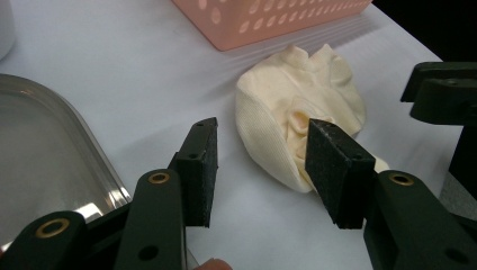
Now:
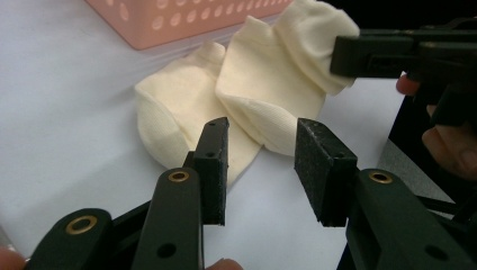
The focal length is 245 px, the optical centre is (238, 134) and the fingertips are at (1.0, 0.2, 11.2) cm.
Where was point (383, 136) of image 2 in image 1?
[444, 156]
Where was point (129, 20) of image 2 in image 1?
[219, 24]
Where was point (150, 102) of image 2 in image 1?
[253, 102]
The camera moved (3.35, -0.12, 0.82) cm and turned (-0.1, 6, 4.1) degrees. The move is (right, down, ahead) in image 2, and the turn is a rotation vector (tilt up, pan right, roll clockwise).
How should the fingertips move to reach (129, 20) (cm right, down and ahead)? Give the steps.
Match in image 1: (219, 24)
Lens distortion: small
Corrected for the turn = (219, 24) rotated by (0.1, -6, -4.1) degrees = (185, 24)
Parallax in x = 185 - 129 = 56 px
Pixels from centre = 185 - 238 = -53 px
Depth = (focal length * move right - pixels from centre * move ahead) / parallax = (245 * 3.35 - (-53) * 0.82) / 56 = (820.75 - (-43.46)) / 56 = 864.21 / 56 = 15.4 cm
Right of the camera = (x - centre x) * depth / focal length = (129 - 238) * 15.4 / 245 = -6.9 cm
Down from the camera = (y - centre y) * depth / focal length = (20 - 134) * 15.4 / 245 = -7.2 cm
Offset = (right, down, depth) - fingertips = (-6.9, -7.2, 15.4) - (1.0, 0.2, 11.2) = (-7.9, -7.4, 4.2) cm
Between the fingers? no
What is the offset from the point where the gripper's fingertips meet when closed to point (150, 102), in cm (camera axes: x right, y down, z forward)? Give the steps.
Match in image 1: (253, 102)
Lens distortion: small
Corrected for the turn = (253, 102) rotated by (0.1, -6, -4.1) degrees = (225, 102)
Parallax in x = 225 - 150 = 75 px
Pixels from centre = 225 - 238 = -13 px
Depth = (focal length * move right - pixels from centre * move ahead) / parallax = (245 * 3.35 - (-13) * 0.82) / 75 = (820.75 - (-10.66)) / 75 = 831.41 / 75 = 11.1 cm
Right of the camera = (x - centre x) * depth / focal length = (150 - 238) * 11.1 / 245 = -4.0 cm
Down from the camera = (y - centre y) * depth / focal length = (102 - 134) * 11.1 / 245 = -1.4 cm
Offset = (right, down, depth) - fingertips = (-4.0, -1.4, 11.1) - (1.0, 0.2, 11.2) = (-5.0, -1.6, -0.1) cm
Between the fingers? no
